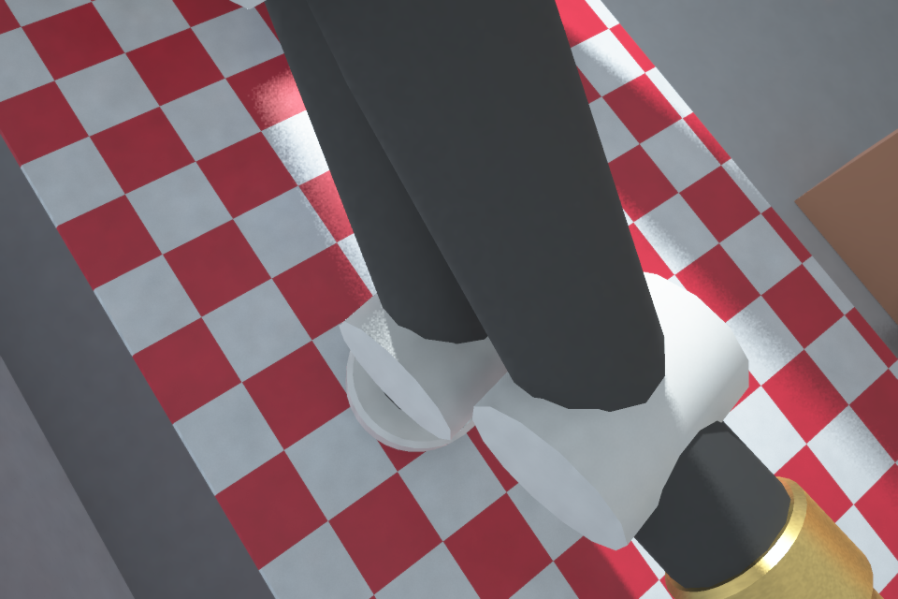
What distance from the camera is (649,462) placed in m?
0.221

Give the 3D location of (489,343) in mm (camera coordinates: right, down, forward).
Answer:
(18, 20, 283)

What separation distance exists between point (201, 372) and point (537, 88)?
35.1cm

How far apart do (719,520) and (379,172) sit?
17.3 cm

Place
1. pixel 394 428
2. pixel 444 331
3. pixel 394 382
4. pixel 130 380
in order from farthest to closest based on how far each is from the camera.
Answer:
pixel 130 380, pixel 394 428, pixel 394 382, pixel 444 331

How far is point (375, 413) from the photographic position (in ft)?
1.340

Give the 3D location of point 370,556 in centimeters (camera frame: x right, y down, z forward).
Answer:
(-5.1, 16.9, 41.4)

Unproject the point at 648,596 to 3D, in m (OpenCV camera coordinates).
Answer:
(0.139, 0.207, 0.437)

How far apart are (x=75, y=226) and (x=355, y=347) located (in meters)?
0.268

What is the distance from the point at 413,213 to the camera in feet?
0.683

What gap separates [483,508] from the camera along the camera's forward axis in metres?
0.436

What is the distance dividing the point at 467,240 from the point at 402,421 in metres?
0.251

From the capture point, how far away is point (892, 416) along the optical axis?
0.516 metres

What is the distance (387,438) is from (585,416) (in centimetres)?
21.5

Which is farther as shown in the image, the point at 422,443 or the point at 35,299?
the point at 35,299

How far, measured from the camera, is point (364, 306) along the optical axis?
29.3cm

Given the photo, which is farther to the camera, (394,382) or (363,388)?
(363,388)

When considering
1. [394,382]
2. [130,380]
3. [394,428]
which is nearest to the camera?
[394,382]

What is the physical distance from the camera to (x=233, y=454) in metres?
0.418

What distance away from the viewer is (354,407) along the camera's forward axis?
411mm

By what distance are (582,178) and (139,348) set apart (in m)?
0.362

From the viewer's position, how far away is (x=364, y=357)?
313 mm

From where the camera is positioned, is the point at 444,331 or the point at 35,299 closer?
the point at 444,331
